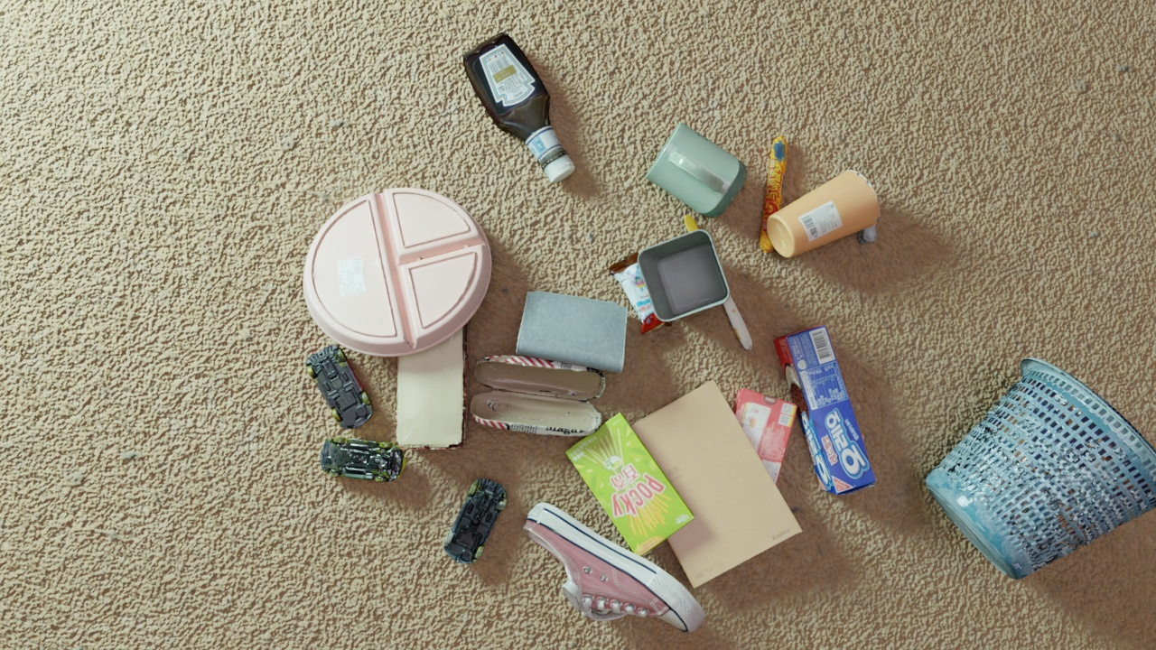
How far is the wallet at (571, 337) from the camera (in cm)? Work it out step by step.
Edge pixels: (520, 323), (626, 339)
Real span ≈ 13.1 cm
Span in the image = √((626 - 520)² + (339 - 323)²) = 107 px
Focal length ≈ 830 px
Depth = focal length · real span / span in the image = 830 · 13.1 / 107 = 101.6 cm
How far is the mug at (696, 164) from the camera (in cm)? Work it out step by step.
Edge pixels: (661, 148), (735, 196)
Real span ≈ 10.8 cm
Span in the image = √((735 - 661)² + (196 - 148)²) = 88 px
Depth = focal length · real span / span in the image = 830 · 10.8 / 88 = 101.9 cm
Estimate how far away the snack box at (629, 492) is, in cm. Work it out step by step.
Edge pixels: (593, 433), (667, 538)
Real span ≈ 15.8 cm
Span in the image = √((667 - 593)² + (538 - 433)²) = 128 px
Depth = focal length · real span / span in the image = 830 · 15.8 / 128 = 102.5 cm
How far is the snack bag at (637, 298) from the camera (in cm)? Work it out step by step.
Edge pixels: (621, 259), (656, 329)
Real span ≈ 9.9 cm
Span in the image = √((656 - 621)² + (329 - 259)²) = 78 px
Depth = focal length · real span / span in the image = 830 · 9.9 / 78 = 105.3 cm
